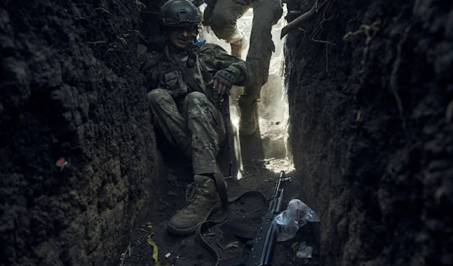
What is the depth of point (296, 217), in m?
2.236
